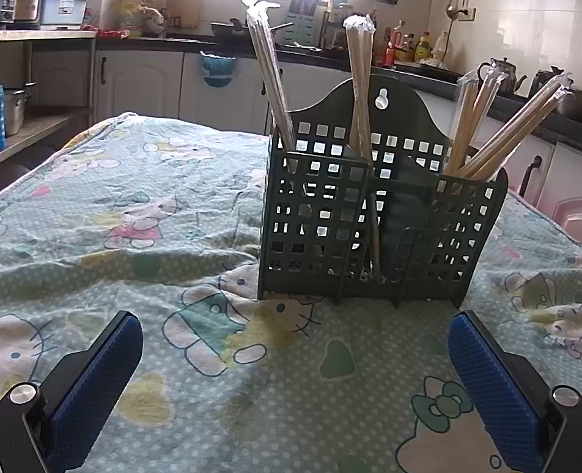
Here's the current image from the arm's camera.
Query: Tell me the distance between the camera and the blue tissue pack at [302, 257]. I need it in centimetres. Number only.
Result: no blue tissue pack in view
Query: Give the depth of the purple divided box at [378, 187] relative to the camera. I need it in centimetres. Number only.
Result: can't see any purple divided box
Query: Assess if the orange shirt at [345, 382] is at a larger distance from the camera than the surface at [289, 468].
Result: not found
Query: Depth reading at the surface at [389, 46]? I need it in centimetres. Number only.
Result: 177.8
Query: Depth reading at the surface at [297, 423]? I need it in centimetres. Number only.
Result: 17.7
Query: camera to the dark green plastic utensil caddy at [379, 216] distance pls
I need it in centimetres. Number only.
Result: 26.2
